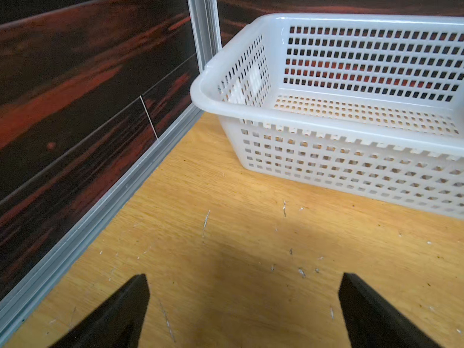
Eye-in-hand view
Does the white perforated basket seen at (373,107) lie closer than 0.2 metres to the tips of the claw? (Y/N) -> N
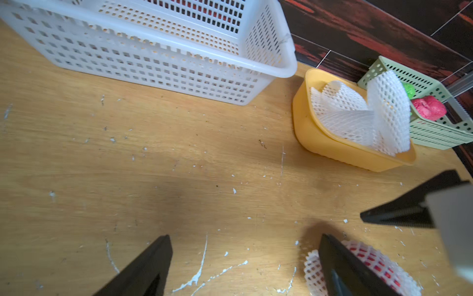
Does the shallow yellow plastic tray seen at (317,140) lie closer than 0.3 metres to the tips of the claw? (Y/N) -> Y
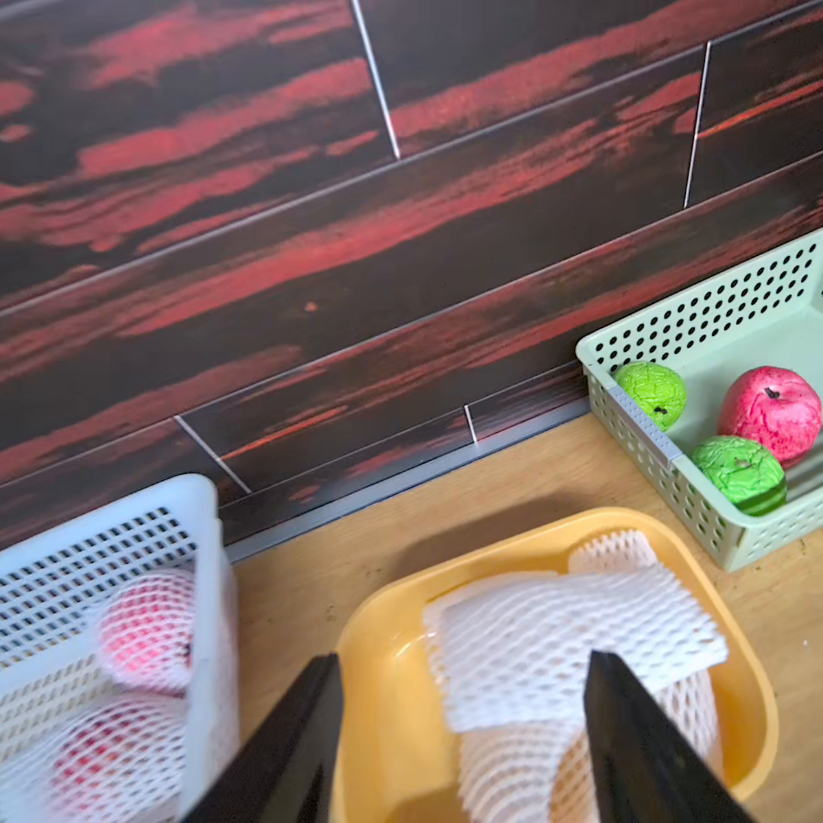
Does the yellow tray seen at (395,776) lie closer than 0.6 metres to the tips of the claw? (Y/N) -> Y
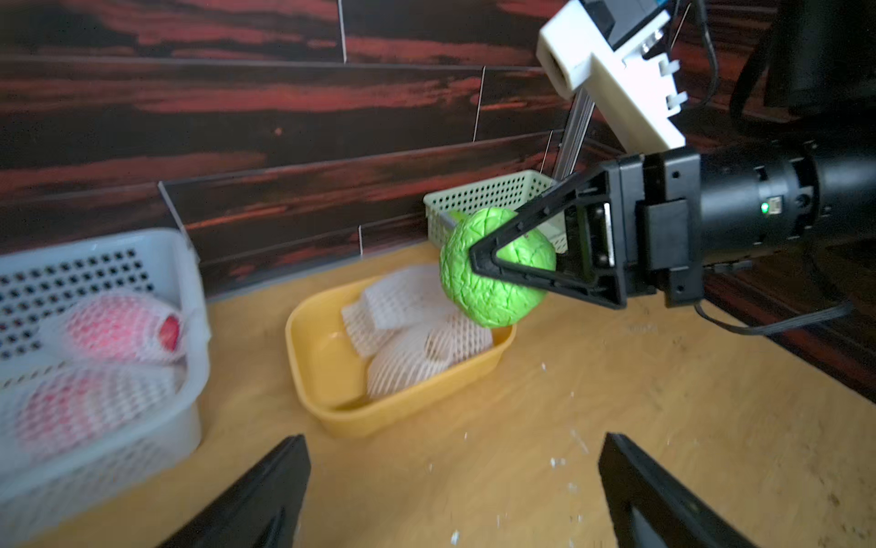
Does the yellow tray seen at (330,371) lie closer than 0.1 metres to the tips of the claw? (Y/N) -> N
